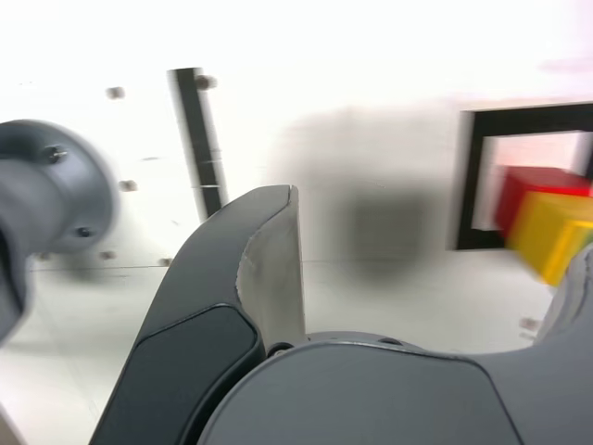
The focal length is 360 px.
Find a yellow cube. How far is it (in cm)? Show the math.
Pixel: (552, 227)
Edge pixels: (525, 261), (577, 195)
Size in the image = √((577 − 525)² + (261 − 195)²) = 84 px
True size ≈ 4.6 cm
Depth = focal length × true size / size in the image = 360 × 4.6 / 84 = 19.7 cm
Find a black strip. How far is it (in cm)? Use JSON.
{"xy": [190, 97], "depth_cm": 24.0}
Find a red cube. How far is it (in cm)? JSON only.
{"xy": [522, 180], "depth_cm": 22.7}
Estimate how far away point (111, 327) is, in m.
0.34
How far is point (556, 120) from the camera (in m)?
0.23
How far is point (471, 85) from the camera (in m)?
0.23
